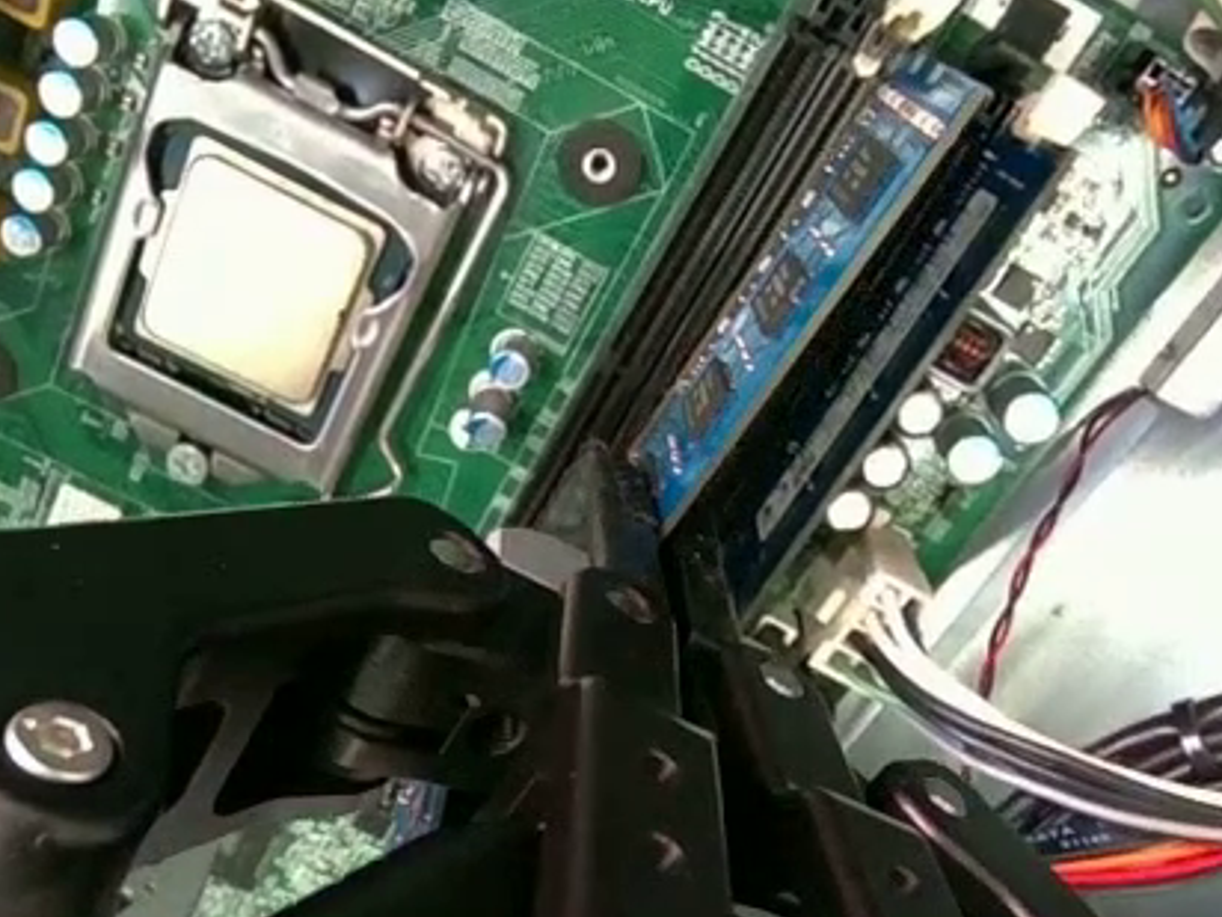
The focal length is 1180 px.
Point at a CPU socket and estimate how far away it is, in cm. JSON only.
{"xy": [286, 265], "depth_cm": 17.2}
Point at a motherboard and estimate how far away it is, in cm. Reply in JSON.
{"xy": [31, 221], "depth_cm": 17.2}
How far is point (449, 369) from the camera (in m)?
0.183
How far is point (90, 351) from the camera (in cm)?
18.3
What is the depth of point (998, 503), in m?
0.185
